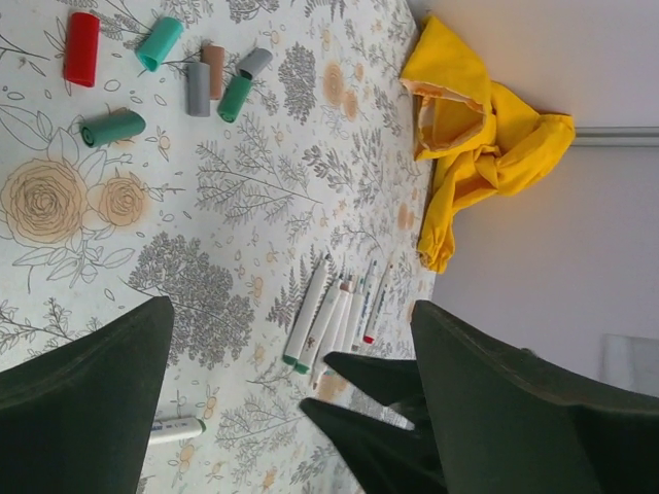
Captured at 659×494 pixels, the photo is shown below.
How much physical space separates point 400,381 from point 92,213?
199mm

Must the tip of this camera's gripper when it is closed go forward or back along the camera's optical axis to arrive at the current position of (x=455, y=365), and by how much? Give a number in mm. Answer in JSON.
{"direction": "back", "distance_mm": 39}

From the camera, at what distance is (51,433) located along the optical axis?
7.2 centimetres

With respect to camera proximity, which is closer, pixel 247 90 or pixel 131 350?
pixel 131 350

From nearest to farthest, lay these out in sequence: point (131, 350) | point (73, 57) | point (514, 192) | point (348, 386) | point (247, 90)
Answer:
point (131, 350) → point (73, 57) → point (247, 90) → point (348, 386) → point (514, 192)

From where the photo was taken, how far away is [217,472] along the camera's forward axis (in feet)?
1.097

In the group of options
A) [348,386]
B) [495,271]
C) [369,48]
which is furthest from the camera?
[495,271]

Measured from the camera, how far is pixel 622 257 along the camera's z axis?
30.04 inches

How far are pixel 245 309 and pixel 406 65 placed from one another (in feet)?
1.290

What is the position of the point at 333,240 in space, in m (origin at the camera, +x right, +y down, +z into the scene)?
(0.003, -0.007, 0.456)

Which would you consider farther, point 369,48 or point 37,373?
point 369,48

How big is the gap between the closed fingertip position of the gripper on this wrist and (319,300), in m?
0.298

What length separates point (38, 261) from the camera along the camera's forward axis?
0.639 feet

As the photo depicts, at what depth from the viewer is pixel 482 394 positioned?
0.095 metres

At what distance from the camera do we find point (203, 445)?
12.37 inches

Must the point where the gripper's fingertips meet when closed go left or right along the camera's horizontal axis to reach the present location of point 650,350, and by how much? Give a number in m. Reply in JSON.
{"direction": "right", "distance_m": 0.147}

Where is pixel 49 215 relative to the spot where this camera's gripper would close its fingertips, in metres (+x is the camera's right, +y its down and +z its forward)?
(-0.119, -0.035, 0.049)

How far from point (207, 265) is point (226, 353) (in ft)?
0.242

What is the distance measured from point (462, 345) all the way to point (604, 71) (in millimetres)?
713

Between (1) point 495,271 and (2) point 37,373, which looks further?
(1) point 495,271

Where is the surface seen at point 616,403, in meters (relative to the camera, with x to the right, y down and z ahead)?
(0.041, 0.023, 0.066)

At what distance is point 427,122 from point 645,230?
0.432 metres

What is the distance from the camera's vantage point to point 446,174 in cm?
71.5

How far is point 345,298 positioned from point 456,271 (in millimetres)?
459

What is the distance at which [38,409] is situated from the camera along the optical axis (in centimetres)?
6.8

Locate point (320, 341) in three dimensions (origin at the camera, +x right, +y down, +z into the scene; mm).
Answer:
(-10, 93, 438)

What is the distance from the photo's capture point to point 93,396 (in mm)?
87
